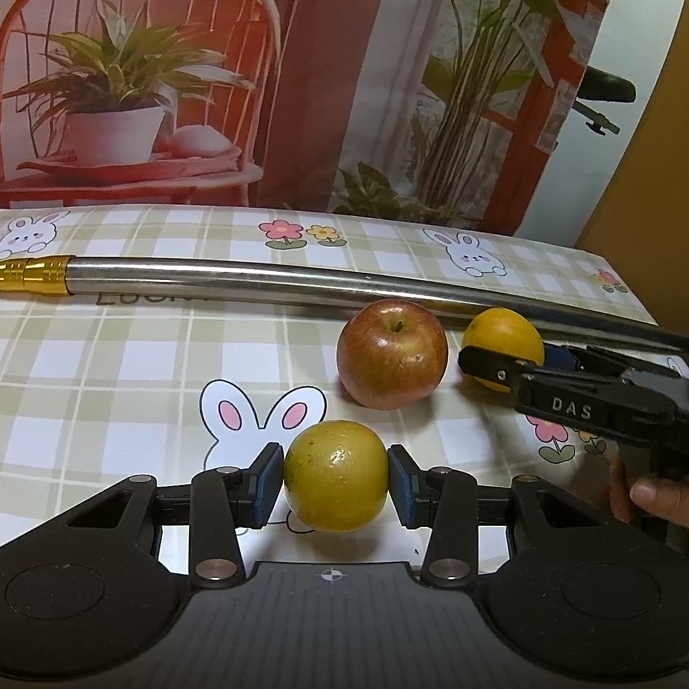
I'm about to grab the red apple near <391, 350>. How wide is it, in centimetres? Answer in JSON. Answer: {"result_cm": 6.3}
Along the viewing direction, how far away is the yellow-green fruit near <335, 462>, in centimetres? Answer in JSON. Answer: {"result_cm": 13.3}
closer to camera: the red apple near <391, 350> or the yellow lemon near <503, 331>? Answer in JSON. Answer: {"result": "red apple"}
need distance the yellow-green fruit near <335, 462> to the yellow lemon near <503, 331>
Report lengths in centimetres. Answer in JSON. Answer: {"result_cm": 16.5}
